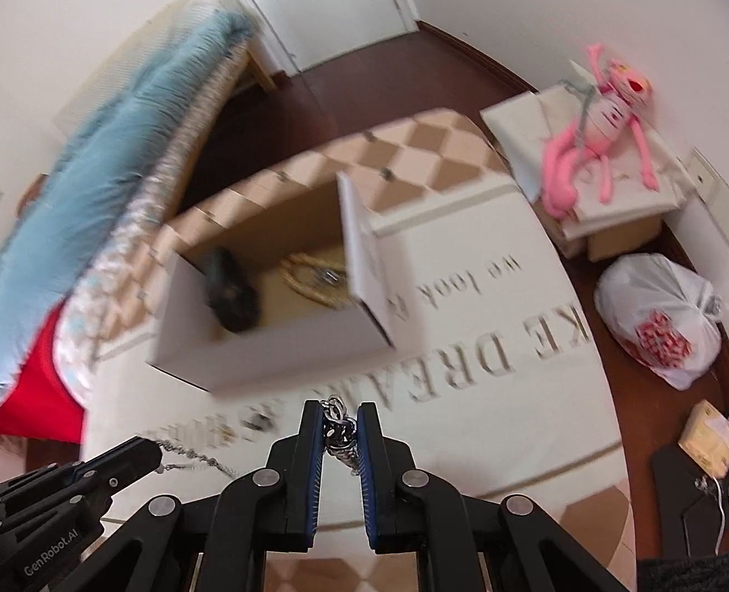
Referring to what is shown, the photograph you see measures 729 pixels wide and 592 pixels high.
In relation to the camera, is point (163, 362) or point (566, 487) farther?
point (163, 362)

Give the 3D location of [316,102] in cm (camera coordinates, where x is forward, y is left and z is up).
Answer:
(154.5, 22.7, 100.7)

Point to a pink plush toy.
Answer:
(601, 132)

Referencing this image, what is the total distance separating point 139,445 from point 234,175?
1.511 meters

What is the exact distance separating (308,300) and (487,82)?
141.3 cm

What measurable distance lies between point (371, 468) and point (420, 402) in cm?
14.5

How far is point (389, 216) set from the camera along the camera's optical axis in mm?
312

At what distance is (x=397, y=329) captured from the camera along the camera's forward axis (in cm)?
25.1

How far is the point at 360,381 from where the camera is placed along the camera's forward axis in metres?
0.240

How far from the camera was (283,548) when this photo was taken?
58mm

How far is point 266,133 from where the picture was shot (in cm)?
154.1

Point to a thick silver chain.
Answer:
(338, 430)

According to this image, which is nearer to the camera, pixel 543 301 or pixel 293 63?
pixel 543 301

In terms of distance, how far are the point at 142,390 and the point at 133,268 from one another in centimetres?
24.0

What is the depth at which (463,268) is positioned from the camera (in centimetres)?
25.8

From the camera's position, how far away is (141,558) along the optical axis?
0.124 feet

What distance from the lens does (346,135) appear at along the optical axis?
1.263 m

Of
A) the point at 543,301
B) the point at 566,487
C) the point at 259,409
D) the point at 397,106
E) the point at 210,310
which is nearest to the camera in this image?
the point at 566,487

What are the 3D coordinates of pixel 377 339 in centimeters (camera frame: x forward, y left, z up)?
(22.8, -0.9, -2.9)

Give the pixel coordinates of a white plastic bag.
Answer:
[656, 325]
